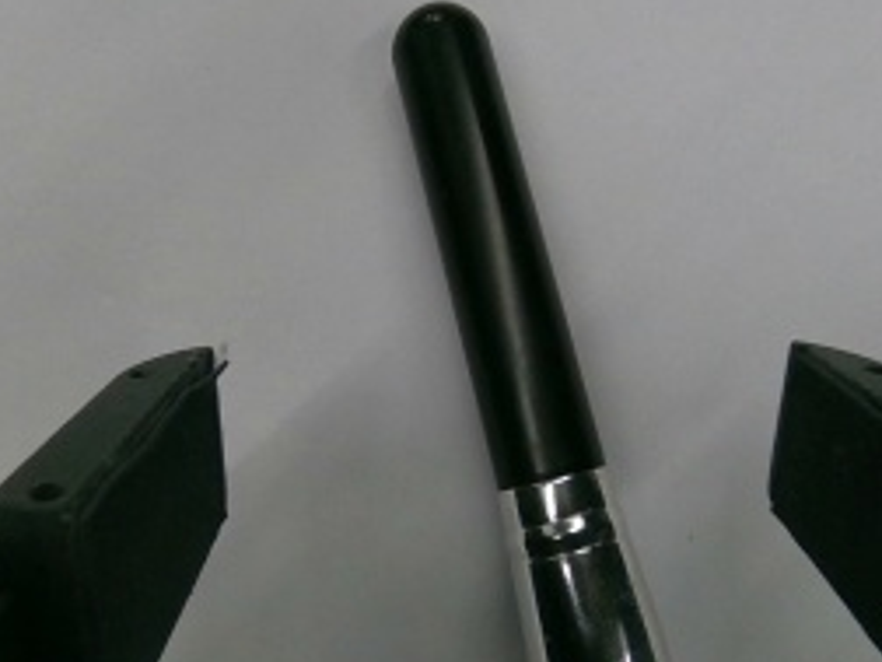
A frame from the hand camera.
<question>If the photo is cropped starting at the upper edge, would the silver ferrule be removed before the black handle?
A) no
B) yes</question>
<answer>A) no</answer>
<question>Cropping away the lower part of the picture bit by bit, which of the silver ferrule or the black handle is the last to remain?
A) the silver ferrule
B) the black handle</question>
<answer>B) the black handle</answer>
